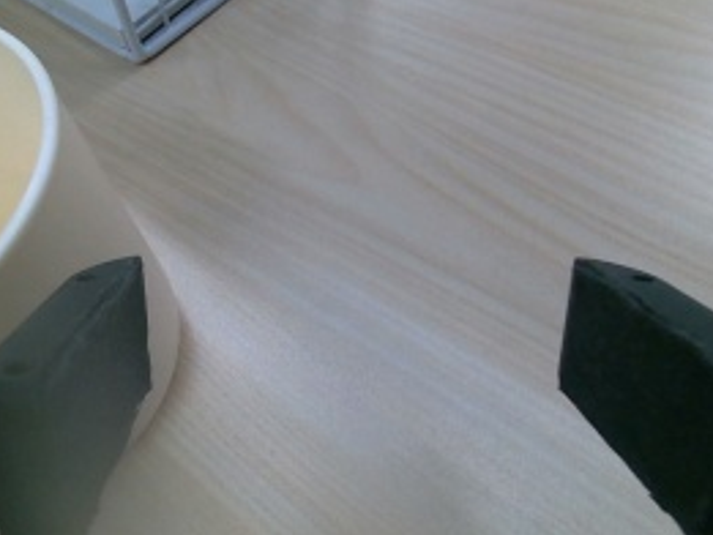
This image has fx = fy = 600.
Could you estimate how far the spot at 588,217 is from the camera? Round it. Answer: Close to 20 cm.
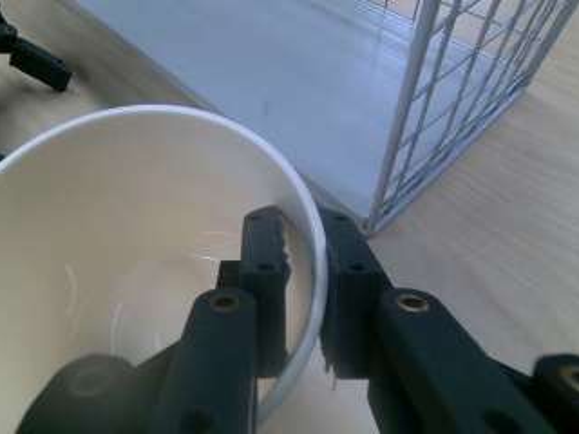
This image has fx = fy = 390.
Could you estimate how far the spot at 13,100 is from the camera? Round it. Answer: Close to 29 cm.
